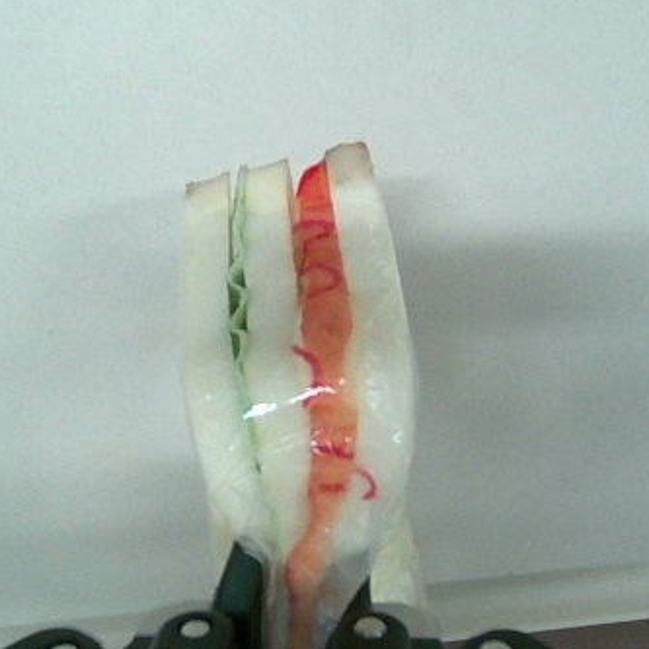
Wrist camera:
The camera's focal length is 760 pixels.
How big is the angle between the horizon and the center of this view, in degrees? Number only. 75
